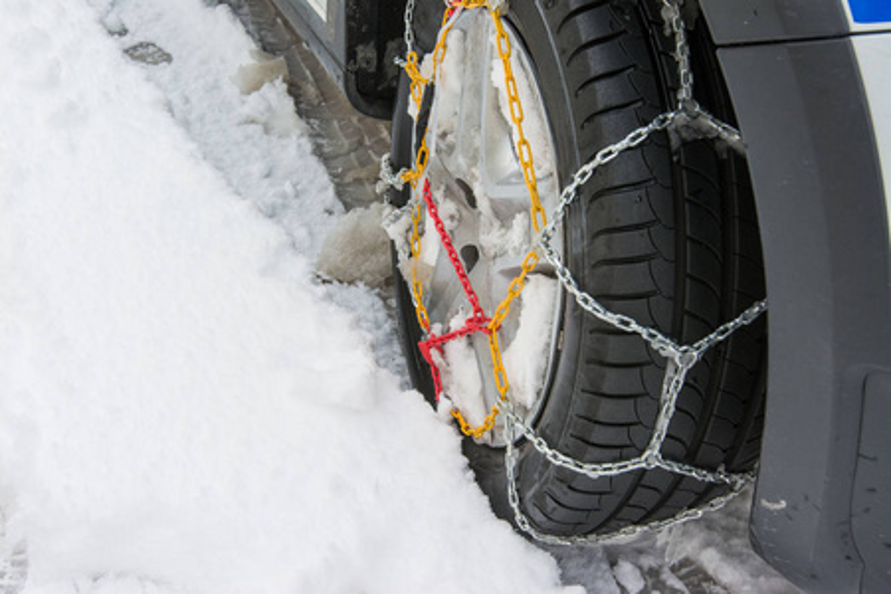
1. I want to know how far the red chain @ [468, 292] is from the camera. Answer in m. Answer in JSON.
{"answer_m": 1.21}
